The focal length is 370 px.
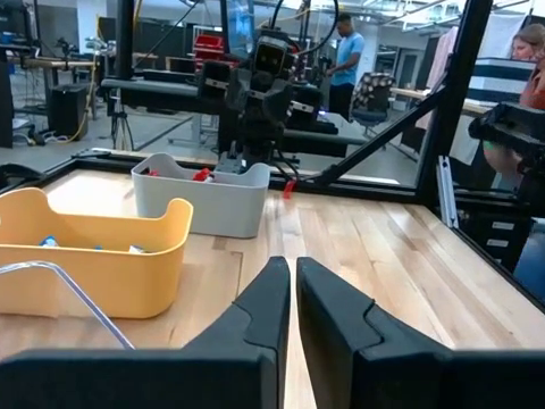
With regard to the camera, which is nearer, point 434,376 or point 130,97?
point 434,376

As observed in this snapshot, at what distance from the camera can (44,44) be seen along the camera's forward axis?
369.4cm

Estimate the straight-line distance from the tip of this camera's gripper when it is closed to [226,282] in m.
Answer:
0.32

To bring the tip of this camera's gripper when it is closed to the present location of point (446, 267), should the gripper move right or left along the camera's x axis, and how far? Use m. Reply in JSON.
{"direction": "right", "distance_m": 0.238}

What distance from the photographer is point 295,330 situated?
0.310 ft

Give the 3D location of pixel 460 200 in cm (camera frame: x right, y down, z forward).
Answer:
(40.1, -0.8, 79.6)

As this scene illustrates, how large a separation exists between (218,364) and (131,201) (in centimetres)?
61.8

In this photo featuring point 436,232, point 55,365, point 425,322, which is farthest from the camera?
point 436,232

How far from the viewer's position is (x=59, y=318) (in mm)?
330

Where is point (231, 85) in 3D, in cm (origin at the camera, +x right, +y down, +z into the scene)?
(-6.2, -17.5, 54.2)

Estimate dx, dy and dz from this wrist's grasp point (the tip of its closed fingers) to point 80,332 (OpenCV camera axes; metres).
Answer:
(-0.176, 0.093, 0.207)

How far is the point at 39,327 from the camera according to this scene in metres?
0.32

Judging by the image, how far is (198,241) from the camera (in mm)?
506

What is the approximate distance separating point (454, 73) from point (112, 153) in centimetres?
71.7

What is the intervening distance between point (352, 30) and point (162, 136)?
6.815 ft

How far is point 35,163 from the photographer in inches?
129.40

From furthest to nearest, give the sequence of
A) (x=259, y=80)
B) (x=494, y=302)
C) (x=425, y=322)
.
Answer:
(x=259, y=80) → (x=494, y=302) → (x=425, y=322)

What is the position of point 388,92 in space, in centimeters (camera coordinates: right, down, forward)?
(112.2, -108.1, 359.5)

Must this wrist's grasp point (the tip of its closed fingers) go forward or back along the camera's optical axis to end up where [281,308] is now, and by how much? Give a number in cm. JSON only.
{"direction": "back", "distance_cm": 3.8}

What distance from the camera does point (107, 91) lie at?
3.550 ft

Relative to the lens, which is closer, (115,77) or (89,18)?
(115,77)

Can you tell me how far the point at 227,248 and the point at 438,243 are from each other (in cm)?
34.4

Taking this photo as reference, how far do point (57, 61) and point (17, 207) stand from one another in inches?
157.01

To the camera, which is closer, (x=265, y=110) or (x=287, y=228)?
(x=265, y=110)

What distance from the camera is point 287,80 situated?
578mm

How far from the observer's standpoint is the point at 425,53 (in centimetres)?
359.9

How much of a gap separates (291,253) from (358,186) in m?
0.34
